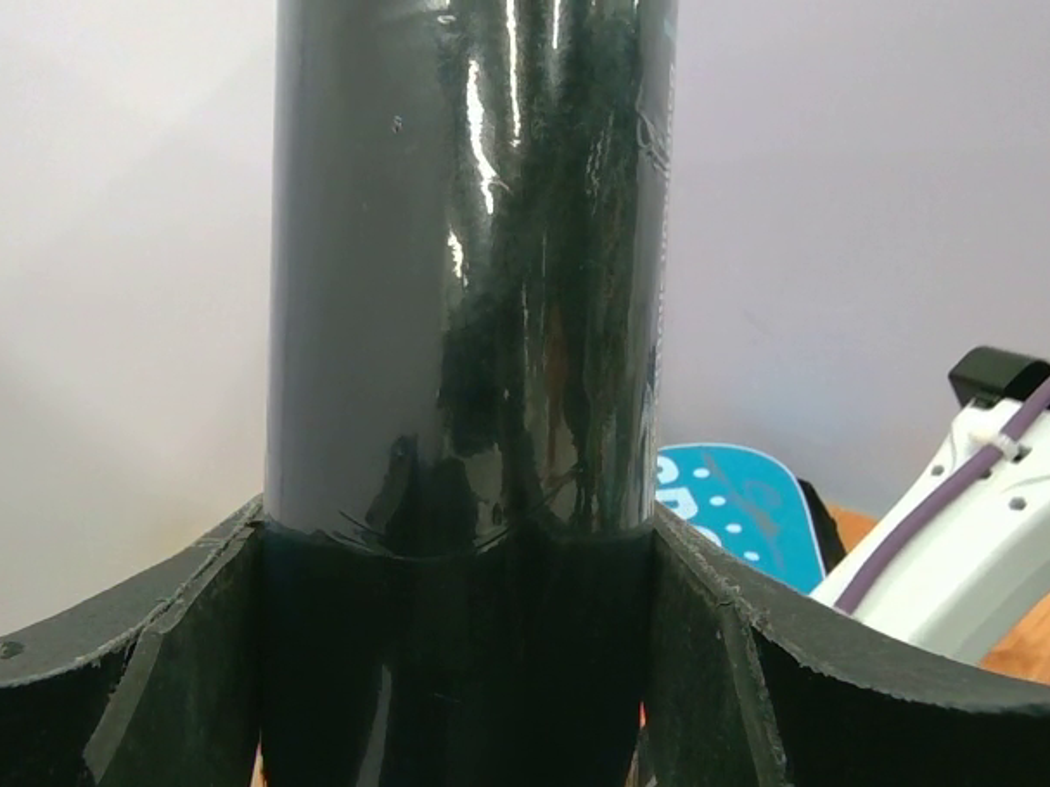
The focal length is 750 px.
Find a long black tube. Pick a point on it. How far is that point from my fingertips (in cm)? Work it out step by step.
Where the fingertips would meet: pixel (458, 510), depth ≈ 14.9 cm
Long black tube: pixel (469, 208), depth ≈ 9.5 cm
Ahead = object depth - fingertip depth = 9.5 - 14.9 = -5.4 cm
Right of the fingertips ≈ 0.2 cm
Down from the fingertips ≈ -4.5 cm
Distance = √(ahead² + right² + down²) = √((-5.4)² + 0.2² + (-4.5)²) = 7.0 cm
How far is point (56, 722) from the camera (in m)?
0.06
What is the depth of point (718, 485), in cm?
99.5
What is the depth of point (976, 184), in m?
0.77
